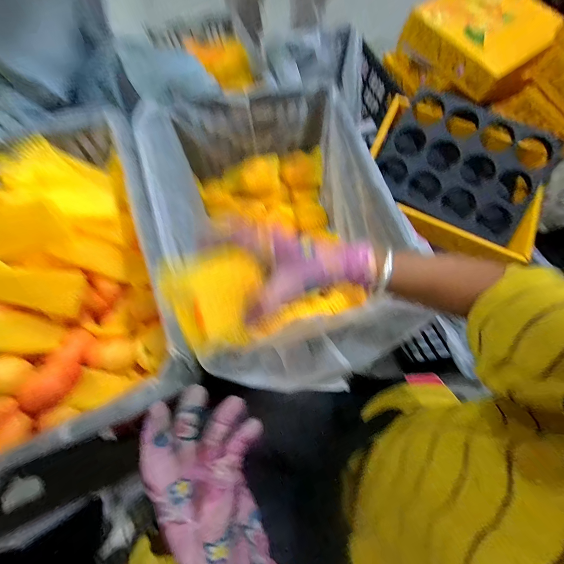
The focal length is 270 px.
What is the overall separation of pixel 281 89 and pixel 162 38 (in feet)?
1.52

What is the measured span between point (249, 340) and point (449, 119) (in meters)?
0.76

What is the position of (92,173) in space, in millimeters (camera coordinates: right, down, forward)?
(-332, -189, 473)

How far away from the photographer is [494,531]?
17.7 cm

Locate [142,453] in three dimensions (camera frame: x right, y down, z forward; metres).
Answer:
(-0.100, 0.123, 0.194)

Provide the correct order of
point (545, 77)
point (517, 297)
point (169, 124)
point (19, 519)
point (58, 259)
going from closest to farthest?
point (517, 297) < point (58, 259) < point (169, 124) < point (19, 519) < point (545, 77)

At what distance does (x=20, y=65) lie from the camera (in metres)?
0.55

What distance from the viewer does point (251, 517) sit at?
217 mm

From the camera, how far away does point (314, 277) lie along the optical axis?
239mm

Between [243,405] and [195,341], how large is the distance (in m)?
0.11

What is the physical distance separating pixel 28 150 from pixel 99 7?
1.549 feet

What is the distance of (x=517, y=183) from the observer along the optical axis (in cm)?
67.8

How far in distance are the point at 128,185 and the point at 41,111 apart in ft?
1.50

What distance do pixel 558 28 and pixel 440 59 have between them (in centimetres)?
25.1

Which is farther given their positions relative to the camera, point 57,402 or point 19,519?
point 19,519

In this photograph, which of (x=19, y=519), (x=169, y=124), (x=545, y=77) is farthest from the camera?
(x=545, y=77)

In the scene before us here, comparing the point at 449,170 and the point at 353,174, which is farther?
the point at 449,170

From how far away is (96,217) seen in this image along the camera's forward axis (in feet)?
1.43

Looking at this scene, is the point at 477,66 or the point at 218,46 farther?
the point at 218,46

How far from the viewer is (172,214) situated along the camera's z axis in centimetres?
41.7

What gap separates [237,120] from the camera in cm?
55.0

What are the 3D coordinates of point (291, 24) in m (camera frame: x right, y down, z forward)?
(0.035, -0.917, 0.962)

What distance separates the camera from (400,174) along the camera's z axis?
68.7 cm
